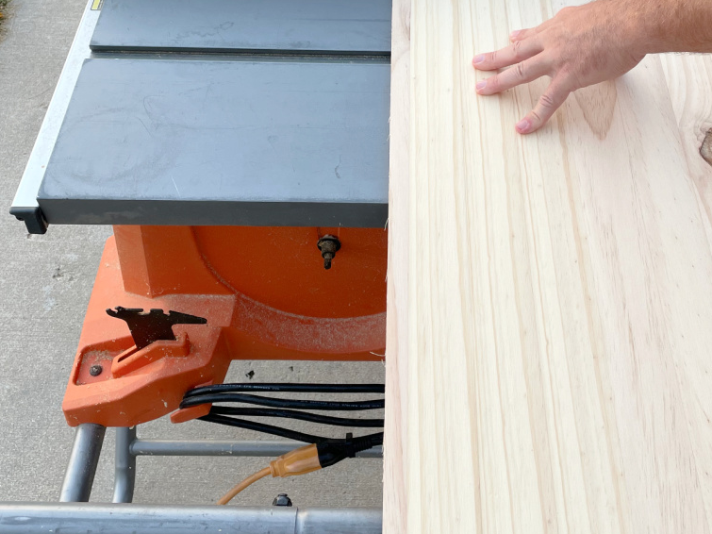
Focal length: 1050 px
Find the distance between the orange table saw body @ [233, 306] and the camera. I'd say 114.7 centimetres.
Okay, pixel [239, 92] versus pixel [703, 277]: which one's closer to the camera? Pixel [703, 277] is in front.
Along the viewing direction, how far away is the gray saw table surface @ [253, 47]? I'd say 104.5 centimetres.
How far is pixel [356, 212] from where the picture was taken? The depth is 94.8 centimetres.
